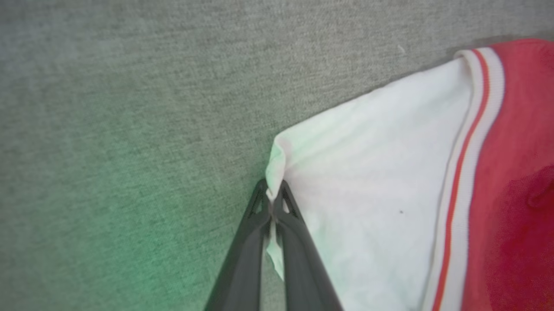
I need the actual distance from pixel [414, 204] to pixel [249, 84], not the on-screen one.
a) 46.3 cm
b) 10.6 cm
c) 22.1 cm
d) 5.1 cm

b

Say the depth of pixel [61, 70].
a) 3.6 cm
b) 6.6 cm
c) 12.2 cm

b

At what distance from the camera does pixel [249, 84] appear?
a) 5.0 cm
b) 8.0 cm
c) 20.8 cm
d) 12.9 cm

b

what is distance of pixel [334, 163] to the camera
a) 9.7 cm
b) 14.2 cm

a

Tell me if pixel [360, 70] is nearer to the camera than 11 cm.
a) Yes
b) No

a

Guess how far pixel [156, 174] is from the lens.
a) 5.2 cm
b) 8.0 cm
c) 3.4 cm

b

